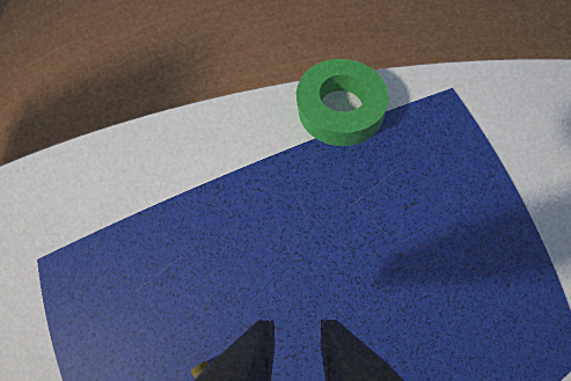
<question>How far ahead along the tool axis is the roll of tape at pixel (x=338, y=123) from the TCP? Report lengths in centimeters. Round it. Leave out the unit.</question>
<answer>8</answer>
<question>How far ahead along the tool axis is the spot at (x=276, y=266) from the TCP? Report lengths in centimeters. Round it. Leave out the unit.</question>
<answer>7</answer>
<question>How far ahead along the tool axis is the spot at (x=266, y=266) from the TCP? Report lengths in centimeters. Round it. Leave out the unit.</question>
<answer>7</answer>
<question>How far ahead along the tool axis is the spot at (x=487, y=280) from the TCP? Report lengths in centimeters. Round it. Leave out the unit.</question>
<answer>5</answer>
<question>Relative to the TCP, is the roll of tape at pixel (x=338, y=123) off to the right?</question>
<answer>yes</answer>
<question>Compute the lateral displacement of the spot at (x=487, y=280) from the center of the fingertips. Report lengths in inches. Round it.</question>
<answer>right: 5</answer>
